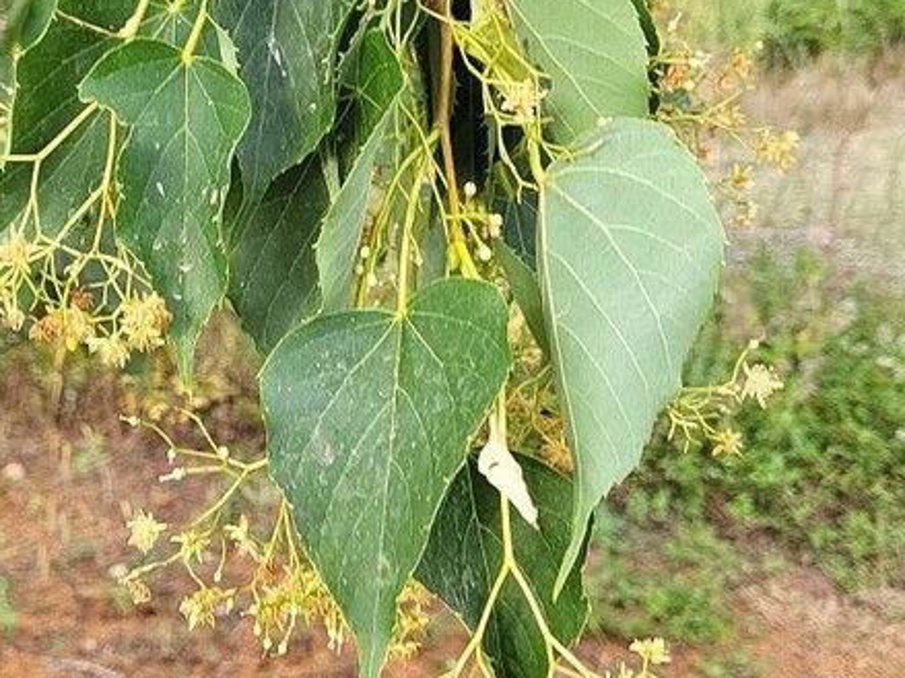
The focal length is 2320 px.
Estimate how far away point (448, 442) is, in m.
0.42
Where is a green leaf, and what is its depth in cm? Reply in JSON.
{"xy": [623, 293], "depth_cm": 42.6}
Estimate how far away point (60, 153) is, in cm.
45.0
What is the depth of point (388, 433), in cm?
42.5
